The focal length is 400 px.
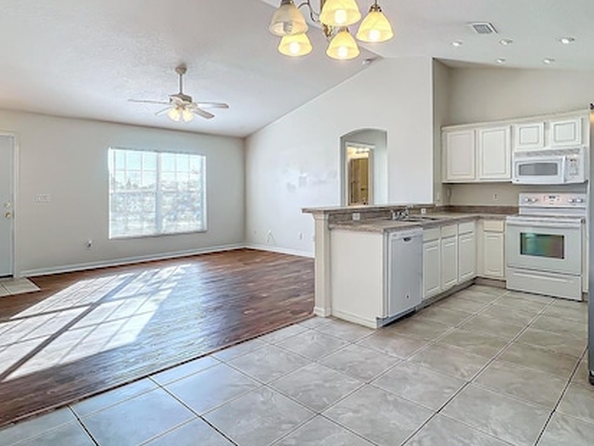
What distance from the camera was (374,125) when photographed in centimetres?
617

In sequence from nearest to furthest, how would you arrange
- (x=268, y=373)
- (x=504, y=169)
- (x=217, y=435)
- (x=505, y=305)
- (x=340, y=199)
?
(x=217, y=435)
(x=268, y=373)
(x=505, y=305)
(x=504, y=169)
(x=340, y=199)

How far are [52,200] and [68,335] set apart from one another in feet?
11.5

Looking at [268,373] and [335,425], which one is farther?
[268,373]

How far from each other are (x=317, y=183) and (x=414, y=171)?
206 cm

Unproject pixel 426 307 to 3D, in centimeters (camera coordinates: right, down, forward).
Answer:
(137, 87, 428)

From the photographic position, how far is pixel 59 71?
15.9ft

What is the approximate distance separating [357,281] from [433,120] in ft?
9.49

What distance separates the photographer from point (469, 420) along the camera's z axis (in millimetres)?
2212

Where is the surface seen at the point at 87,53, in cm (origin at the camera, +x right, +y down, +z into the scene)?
(-236, -192, 451)

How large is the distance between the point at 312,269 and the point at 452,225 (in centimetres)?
239

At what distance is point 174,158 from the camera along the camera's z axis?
7.76 meters

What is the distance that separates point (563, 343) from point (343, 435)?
220 cm

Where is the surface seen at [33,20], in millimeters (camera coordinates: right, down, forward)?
(-2487, -1925, 3779)

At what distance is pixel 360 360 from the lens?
2994 millimetres

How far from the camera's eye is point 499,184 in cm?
546

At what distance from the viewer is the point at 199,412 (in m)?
2.36

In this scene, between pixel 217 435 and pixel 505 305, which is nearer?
pixel 217 435

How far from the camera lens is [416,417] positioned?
7.37 feet

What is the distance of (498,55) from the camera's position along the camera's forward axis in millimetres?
4527

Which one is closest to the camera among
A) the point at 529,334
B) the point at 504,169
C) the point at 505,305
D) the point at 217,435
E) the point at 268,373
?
the point at 217,435

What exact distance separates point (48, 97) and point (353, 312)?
4998 millimetres

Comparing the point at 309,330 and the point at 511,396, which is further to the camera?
the point at 309,330
